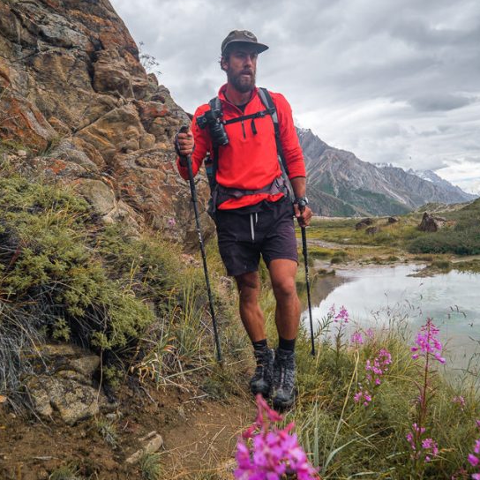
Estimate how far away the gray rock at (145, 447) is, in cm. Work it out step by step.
Opposite edges: (124, 462), (162, 437)
Physical size ≈ 36.1 cm
Size in pixels = √((162 - 124)² + (462 - 437)²) = 45 px
Focal length ≈ 350 px
Distance from the camera = focal length · physical size / size in pixels = 350 · 36.1 / 45 = 280.8 cm
